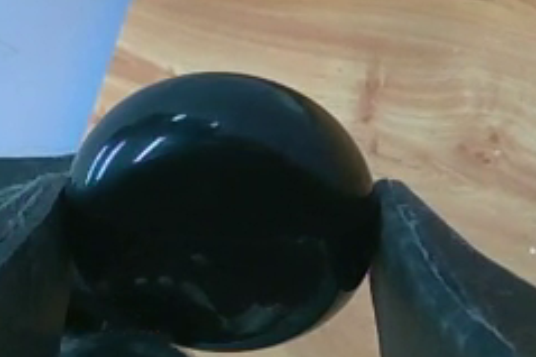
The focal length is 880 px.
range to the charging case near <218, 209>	13 centimeters
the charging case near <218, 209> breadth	5 centimeters
